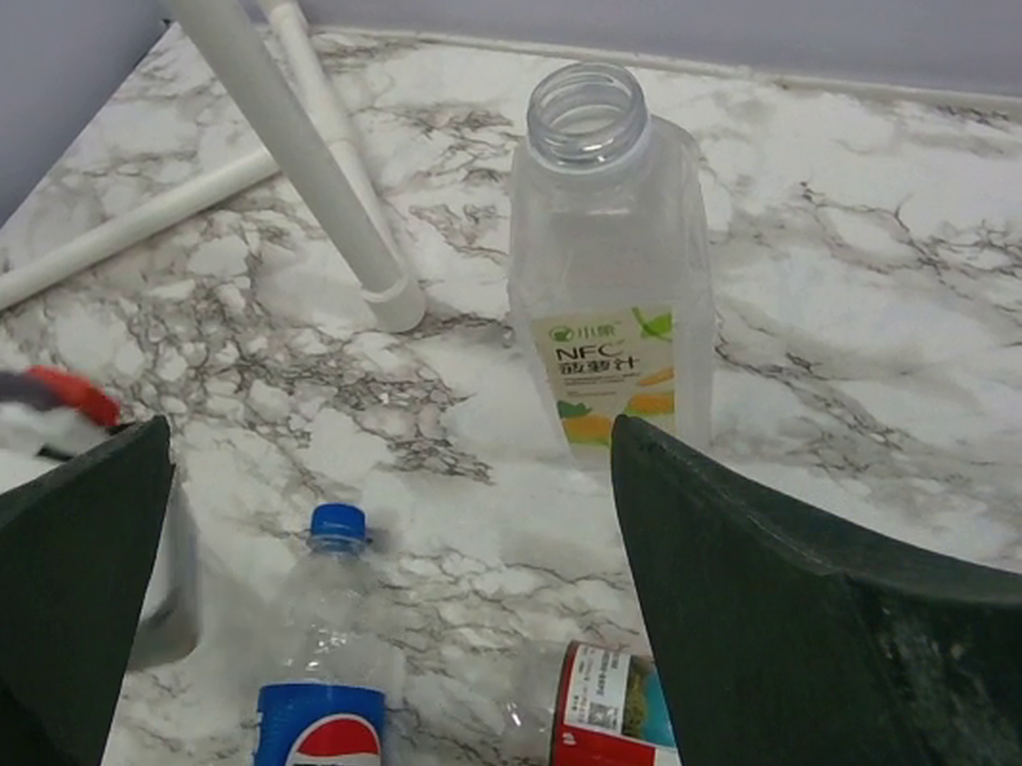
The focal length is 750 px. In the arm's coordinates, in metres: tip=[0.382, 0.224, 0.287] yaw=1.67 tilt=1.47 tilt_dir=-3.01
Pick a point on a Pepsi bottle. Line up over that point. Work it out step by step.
Pepsi bottle: pixel (331, 667)
Going straight down, the gripper lands at: (557, 655)
Gap right in the image ≈ -0.128 m
Gap up in the image ≈ 0.014 m
Image right, in the arm's axes = (cos(yaw), sin(yaw)) = (cos(1.67), sin(1.67)) = (-0.099, 0.995)
Image up, in the arm's axes = (-sin(yaw), cos(yaw)) = (-0.995, -0.099)
Move = gap right · image right + gap up · image up = -0.128 · (-0.099, 0.995) + 0.014 · (-0.995, -0.099) = (-0.001, -0.129) m
New position = tip + move = (0.382, 0.224) + (-0.001, -0.129) = (0.381, 0.095) m
Length of the move = √((-0.001)² + (-0.129)²) = 0.129 m
Lined up before moving (within 0.02 m)? 0.129 ≥ 0.02, so no
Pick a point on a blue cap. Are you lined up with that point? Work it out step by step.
Blue cap: pixel (337, 520)
Going straight down, the gripper lands at: (557, 655)
Gap right in the image ≈ -0.114 m
Gap up in the image ≈ 0.082 m
Image right, in the arm's axes = (cos(yaw), sin(yaw)) = (cos(1.67), sin(1.67)) = (-0.099, 0.995)
Image up, in the arm's axes = (-sin(yaw), cos(yaw)) = (-0.995, -0.099)
Move = gap right · image right + gap up · image up = -0.114 · (-0.099, 0.995) + 0.082 · (-0.995, -0.099) = (-0.070, -0.122) m
New position = tip + move = (0.382, 0.224) + (-0.070, -0.122) = (0.312, 0.102) m
Length of the move = √((-0.070)² + (-0.122)²) = 0.141 m
Lined up (within 0.02 m)? 0.141 ≥ 0.02, so no
